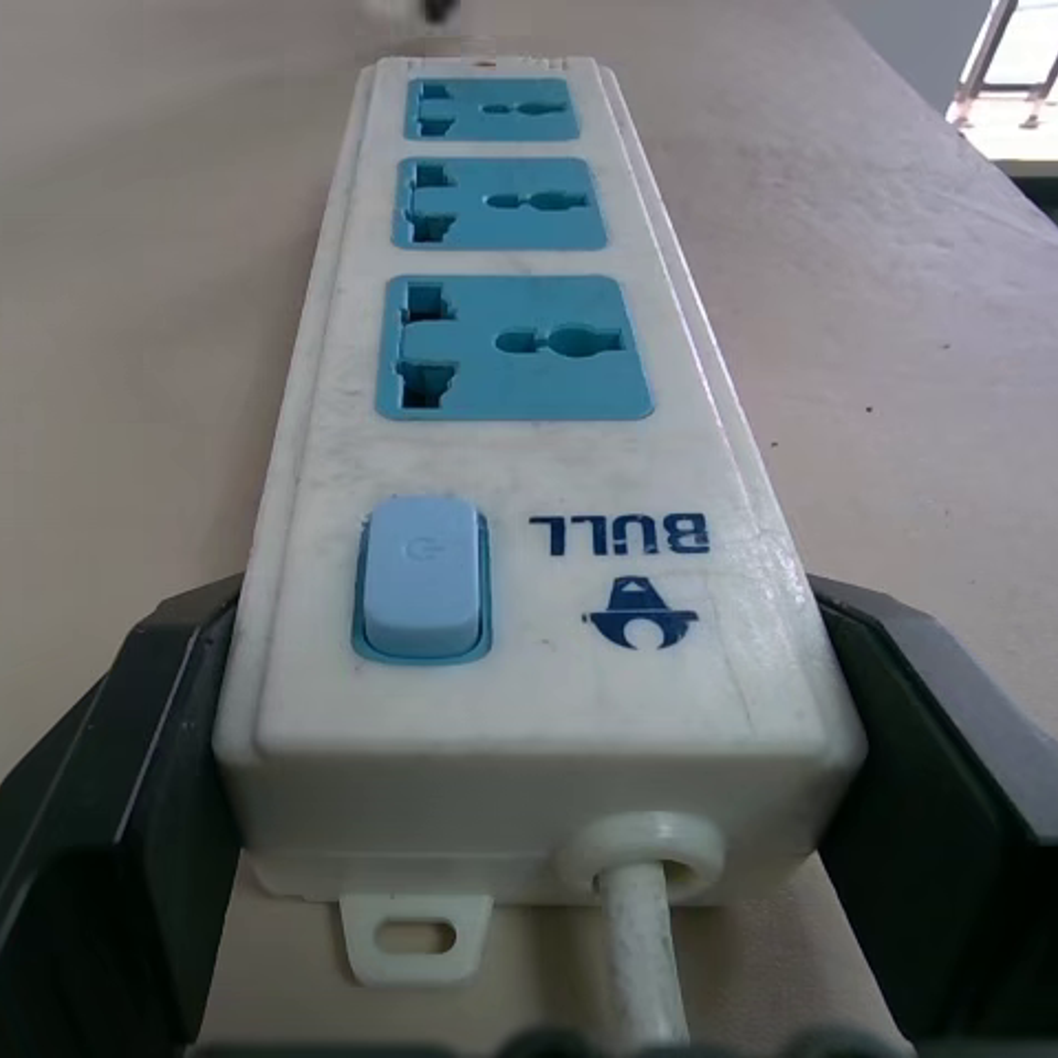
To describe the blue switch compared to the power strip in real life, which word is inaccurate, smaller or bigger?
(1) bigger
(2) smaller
(1)
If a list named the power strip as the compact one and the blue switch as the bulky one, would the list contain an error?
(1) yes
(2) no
(1)
